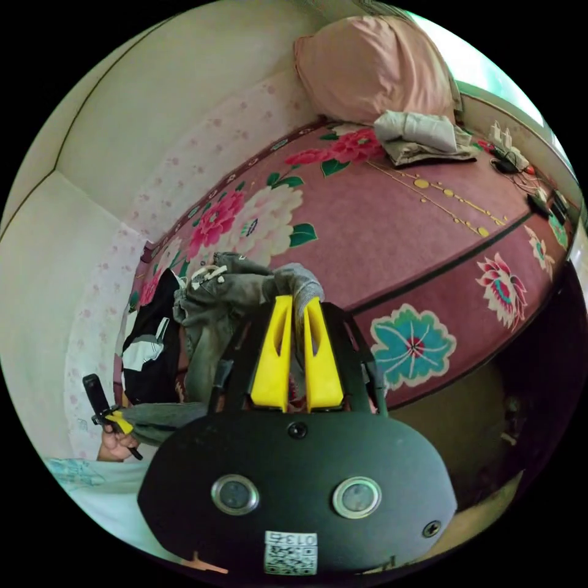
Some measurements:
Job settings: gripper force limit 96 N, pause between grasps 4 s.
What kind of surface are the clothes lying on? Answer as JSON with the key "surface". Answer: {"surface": "a bed with a floral cover"}
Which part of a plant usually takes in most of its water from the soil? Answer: The roots take in most of a plant's water from the soil.
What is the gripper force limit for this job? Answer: The gripper force limit is 96 N.
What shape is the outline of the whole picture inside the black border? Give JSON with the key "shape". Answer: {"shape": "circle"}
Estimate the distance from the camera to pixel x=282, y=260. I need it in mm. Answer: 513
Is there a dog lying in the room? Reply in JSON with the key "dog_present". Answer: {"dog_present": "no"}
